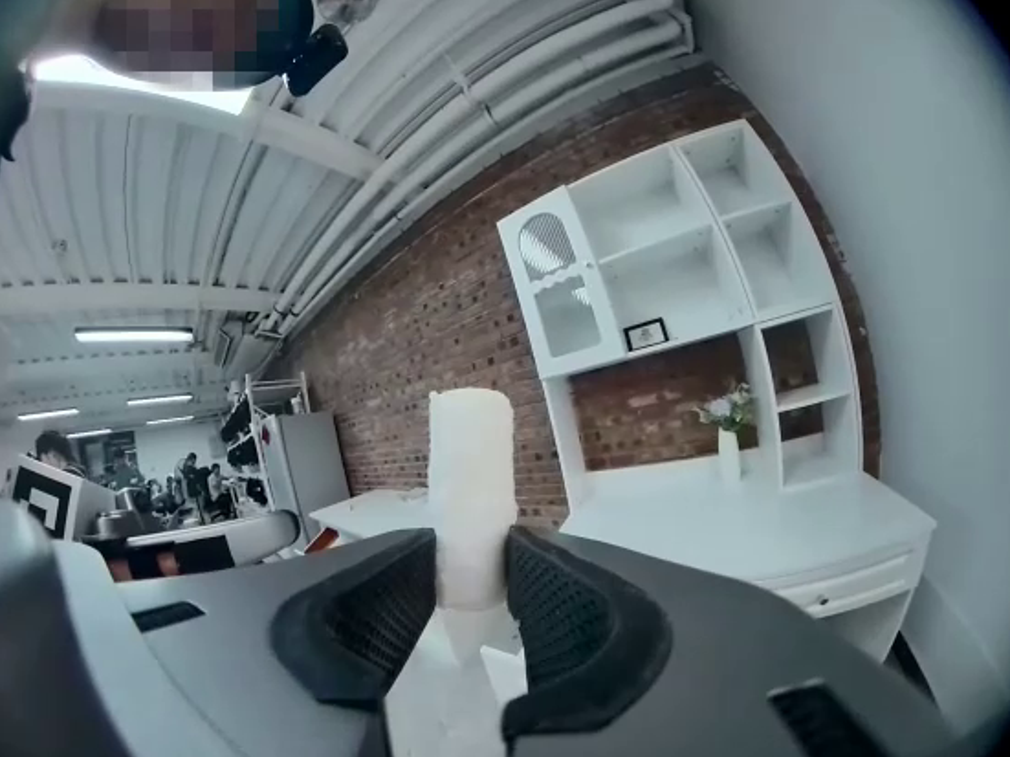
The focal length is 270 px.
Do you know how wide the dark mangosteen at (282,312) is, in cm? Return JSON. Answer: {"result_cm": null}
